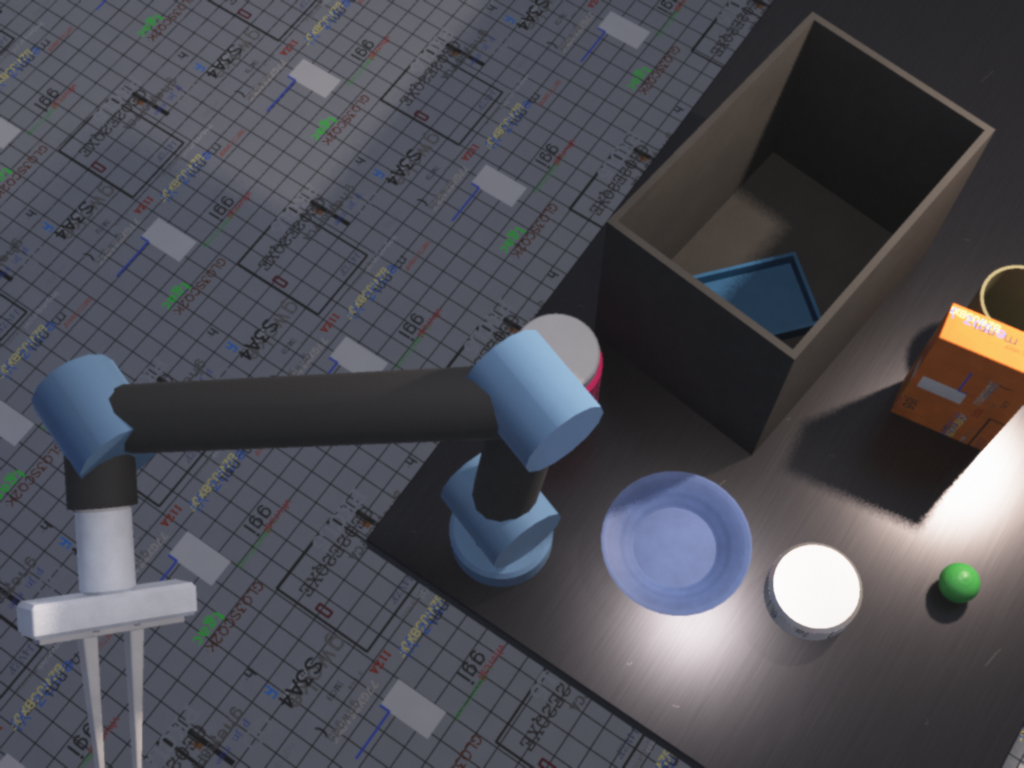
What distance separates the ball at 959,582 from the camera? 1.21 meters
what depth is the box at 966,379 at 1.20 meters
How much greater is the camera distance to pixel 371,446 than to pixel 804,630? 0.85 meters
